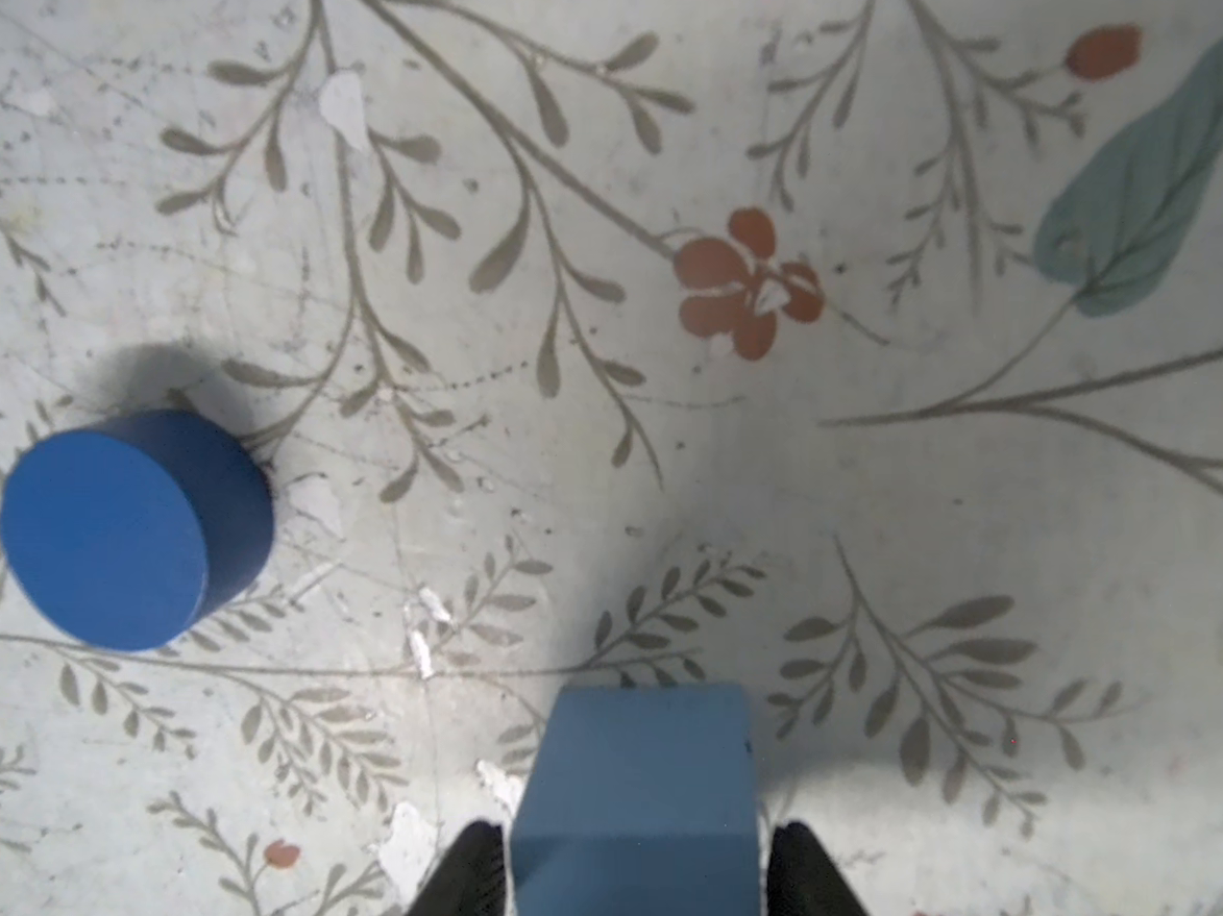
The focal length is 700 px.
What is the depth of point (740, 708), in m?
0.102
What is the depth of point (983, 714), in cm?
10.6
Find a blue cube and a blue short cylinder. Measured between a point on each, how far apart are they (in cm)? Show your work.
Blue cube: at (636, 821), depth ≈ 8.2 cm
Blue short cylinder: at (136, 499), depth ≈ 9.2 cm
Gap across the image ≈ 7.4 cm
Depth gap = 9.2 − 8.2 = 1.0 cm
Straight-line distance = √(gap across the image² + depth gap²) = √(7.4² + 1.0²) = 7.5 cm
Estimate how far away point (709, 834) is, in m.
0.079
